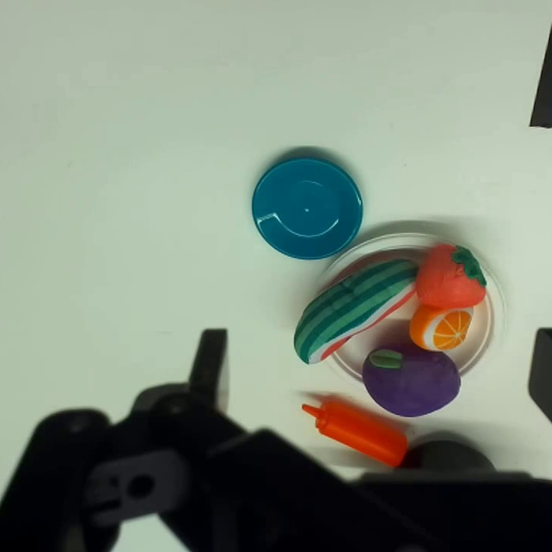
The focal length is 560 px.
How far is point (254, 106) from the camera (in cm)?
48.3
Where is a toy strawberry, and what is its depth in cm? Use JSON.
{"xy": [451, 282], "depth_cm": 46.0}
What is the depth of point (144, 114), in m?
0.50
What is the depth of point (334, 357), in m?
0.56
